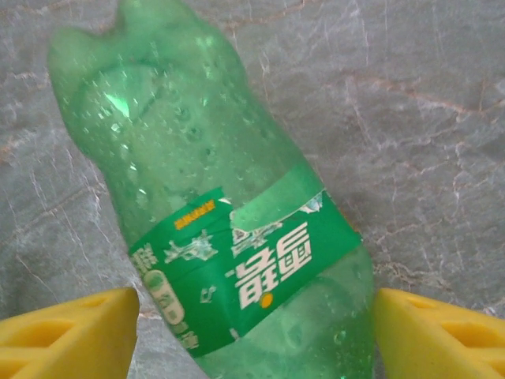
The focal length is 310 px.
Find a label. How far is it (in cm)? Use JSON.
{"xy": [216, 276], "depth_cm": 6.8}
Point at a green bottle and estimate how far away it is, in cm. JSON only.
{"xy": [255, 270], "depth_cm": 7.0}
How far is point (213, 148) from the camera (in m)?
0.071
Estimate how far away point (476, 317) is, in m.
0.071
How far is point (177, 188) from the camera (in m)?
0.069
